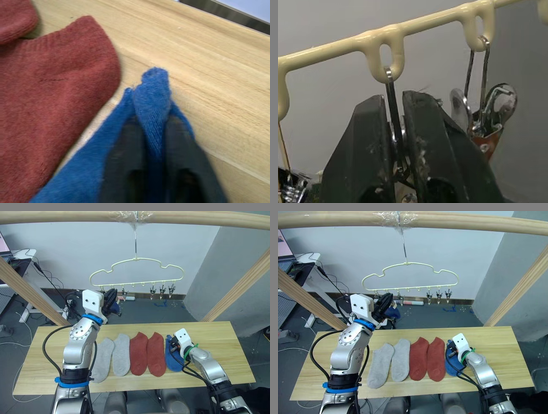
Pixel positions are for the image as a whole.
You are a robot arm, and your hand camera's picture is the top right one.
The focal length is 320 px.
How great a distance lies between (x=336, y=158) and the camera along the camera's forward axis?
0.251 feet

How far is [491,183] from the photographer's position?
7.0cm

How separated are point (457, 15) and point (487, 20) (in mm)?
18

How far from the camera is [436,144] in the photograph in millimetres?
74

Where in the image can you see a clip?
(394, 125)

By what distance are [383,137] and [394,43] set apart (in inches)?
1.81

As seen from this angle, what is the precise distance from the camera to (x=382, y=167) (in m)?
0.070

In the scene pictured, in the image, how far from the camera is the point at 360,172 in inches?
2.71

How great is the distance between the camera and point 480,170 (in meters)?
0.071

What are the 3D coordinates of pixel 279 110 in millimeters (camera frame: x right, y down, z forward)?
(-43, 3, 101)

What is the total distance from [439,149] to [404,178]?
3.0cm

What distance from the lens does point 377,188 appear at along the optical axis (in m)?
0.066

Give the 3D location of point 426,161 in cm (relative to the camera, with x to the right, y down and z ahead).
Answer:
(0.3, 1.2, 7.0)

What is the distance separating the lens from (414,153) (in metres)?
0.074
